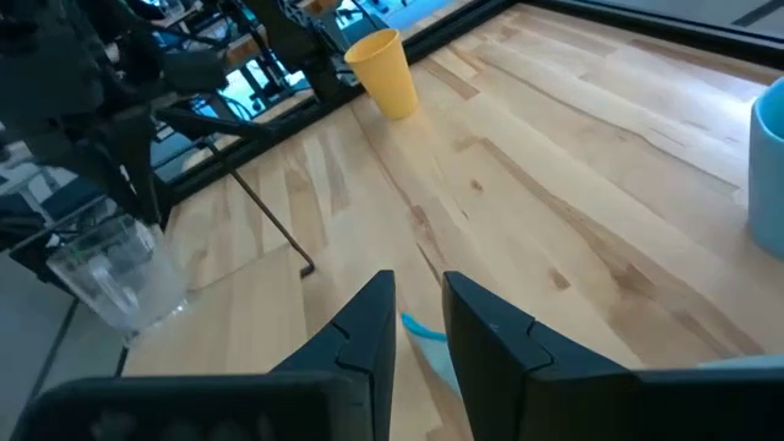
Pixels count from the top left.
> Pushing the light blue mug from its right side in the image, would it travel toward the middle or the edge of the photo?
The middle.
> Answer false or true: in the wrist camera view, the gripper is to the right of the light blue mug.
False.
